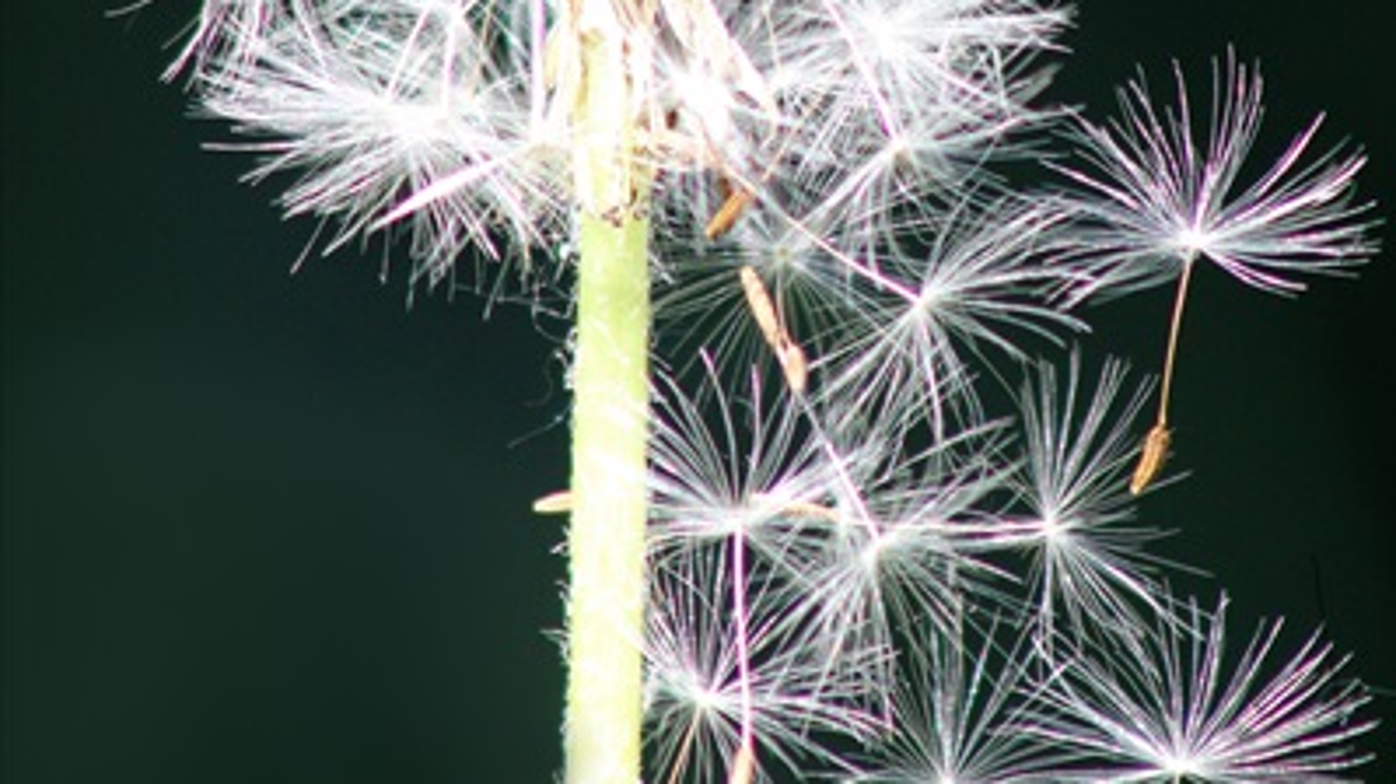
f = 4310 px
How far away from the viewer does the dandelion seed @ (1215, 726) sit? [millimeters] Somewhere near 177 mm.
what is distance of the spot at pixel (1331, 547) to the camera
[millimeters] 219 mm.
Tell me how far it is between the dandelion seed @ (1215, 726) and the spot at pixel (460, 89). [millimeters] Looks like 41 mm.
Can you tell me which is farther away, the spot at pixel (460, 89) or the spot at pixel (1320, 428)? The spot at pixel (1320, 428) sits farther back.
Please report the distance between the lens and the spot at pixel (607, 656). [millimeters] Roughly 164 mm from the viewpoint.
